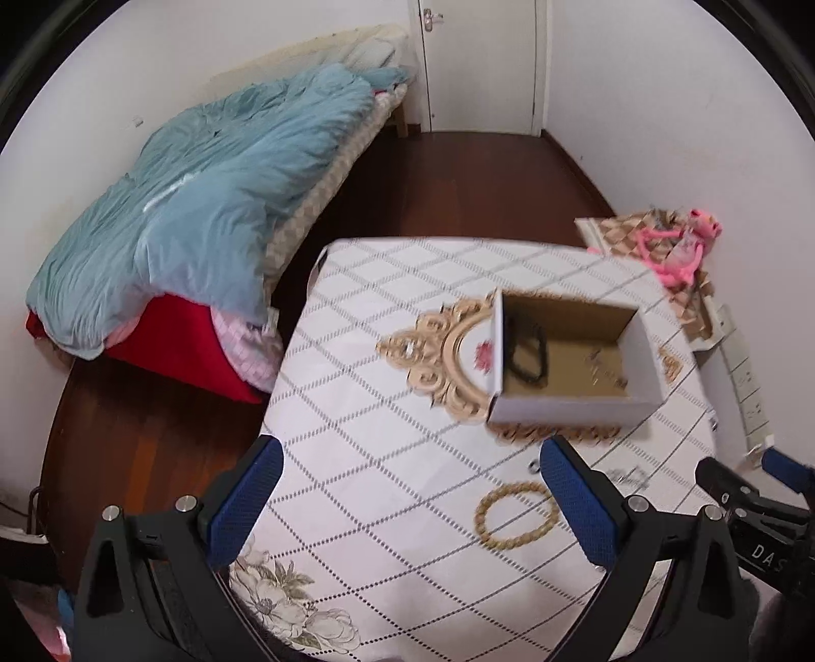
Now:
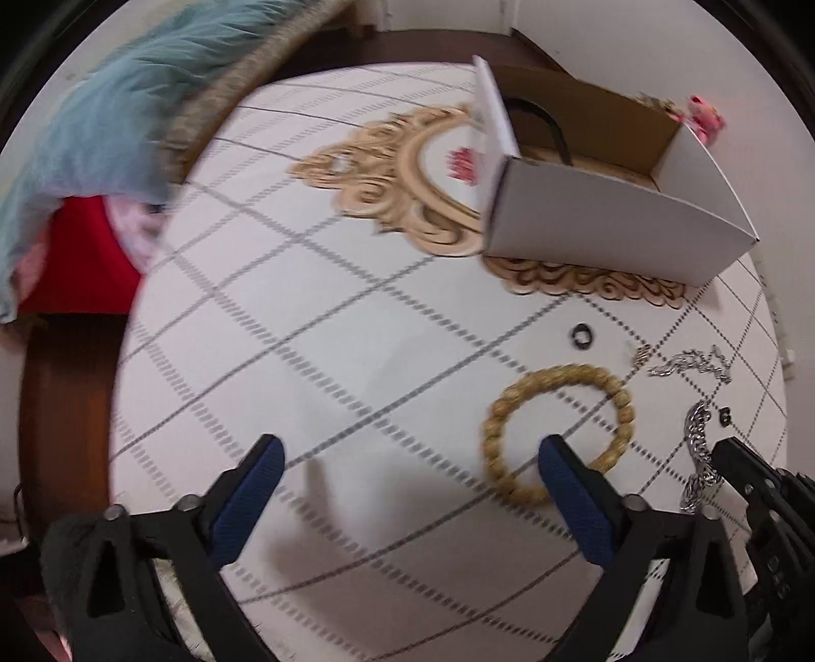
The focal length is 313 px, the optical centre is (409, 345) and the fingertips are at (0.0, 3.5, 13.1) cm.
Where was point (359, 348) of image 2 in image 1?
[419, 468]
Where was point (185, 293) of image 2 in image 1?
[310, 420]
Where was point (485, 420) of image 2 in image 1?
[477, 506]
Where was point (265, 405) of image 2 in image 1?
[365, 492]
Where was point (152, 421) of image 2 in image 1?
[285, 493]
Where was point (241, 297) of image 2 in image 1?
[351, 432]
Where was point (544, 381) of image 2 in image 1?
[509, 490]
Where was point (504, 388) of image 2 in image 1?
[488, 492]
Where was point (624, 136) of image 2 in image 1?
[595, 324]
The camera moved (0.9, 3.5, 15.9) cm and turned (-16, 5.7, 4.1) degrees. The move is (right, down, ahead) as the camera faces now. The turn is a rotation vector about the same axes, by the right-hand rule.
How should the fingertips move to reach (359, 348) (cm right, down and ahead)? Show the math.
Match in image 1: (419, 468)
Lens distortion: small
With the camera's turn undone = (419, 468) rotated by (16, -5.7, -4.1) degrees = (393, 375)
Disparity in x = 393 - 359 = 34 px
Pixels from centre = 393 - 409 = -16 px
Depth = (focal length * move right - pixels from centre * move ahead) / disparity = (313 * 0.9 - (-16) * 15.9) / 34 = (281.7 - (-254.4)) / 34 = 536.1 / 34 = 15.8 cm
Right of the camera = (x - centre x) * depth / focal length = (359 - 409) * 15.8 / 313 = -2.5 cm
Down from the camera = (y - centre y) * depth / focal length = (348 - 345) * 15.8 / 313 = 0.2 cm
From the fingertips = (right, down, depth) - fingertips = (-2.5, 0.2, 15.8) - (0.0, 3.5, 13.1) = (-2.5, -3.3, 2.7) cm
Between the fingers? no
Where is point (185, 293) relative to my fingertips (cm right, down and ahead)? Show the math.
Match in image 1: (310, 420)
Lens distortion: too large to triangulate
Depth ~ 16.5 cm
Right of the camera ~ -14.8 cm
Down from the camera ~ -3.4 cm
From the fingertips = (right, down, depth) - fingertips = (-14.8, -3.4, 16.5) - (0.0, 3.5, 13.1) = (-14.8, -6.9, 3.4) cm
Between the fingers? no
